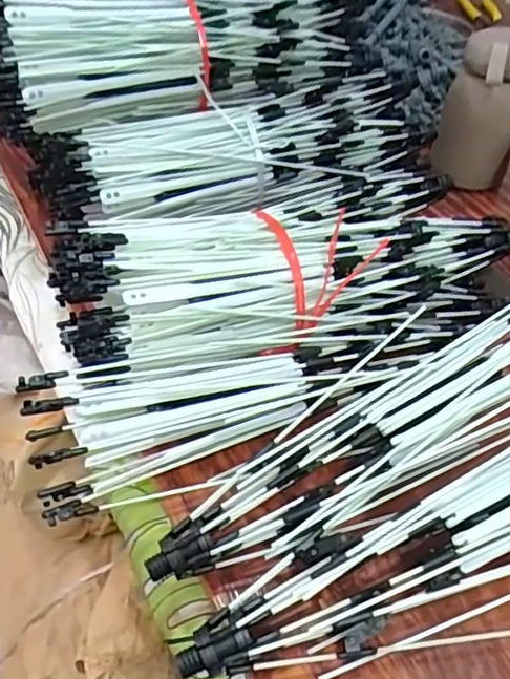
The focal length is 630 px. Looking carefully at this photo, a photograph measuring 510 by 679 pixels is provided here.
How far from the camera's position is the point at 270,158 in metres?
0.536

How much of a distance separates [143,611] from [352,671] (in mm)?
296

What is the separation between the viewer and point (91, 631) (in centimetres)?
56.7

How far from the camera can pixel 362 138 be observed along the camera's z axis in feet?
1.811

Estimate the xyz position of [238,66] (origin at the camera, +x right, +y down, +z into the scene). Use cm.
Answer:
(-1.4, -22.9, 53.4)

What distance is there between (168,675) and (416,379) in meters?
0.332

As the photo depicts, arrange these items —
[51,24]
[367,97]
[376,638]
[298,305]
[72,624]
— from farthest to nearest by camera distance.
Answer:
[72,624] > [367,97] > [51,24] > [298,305] > [376,638]

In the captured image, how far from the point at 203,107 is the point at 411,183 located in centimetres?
19.0

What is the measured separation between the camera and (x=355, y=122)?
563mm

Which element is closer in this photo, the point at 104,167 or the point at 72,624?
the point at 104,167

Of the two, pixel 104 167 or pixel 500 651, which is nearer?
pixel 500 651

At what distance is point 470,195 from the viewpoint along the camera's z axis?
27.00 inches

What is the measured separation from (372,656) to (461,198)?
20.13 inches

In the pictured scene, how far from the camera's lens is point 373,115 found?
575 mm

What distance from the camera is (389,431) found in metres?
0.384

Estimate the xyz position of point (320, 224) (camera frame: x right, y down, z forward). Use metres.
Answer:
(0.047, -0.083, 0.454)

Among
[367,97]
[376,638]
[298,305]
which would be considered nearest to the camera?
[376,638]

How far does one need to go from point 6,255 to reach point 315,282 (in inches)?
12.74

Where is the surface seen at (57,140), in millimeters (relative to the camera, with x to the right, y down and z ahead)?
(-153, -155, 495)

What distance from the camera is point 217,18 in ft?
1.686

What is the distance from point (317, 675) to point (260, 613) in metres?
0.048

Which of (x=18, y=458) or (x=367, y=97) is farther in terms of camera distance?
(x=18, y=458)

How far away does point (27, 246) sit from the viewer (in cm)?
59.4
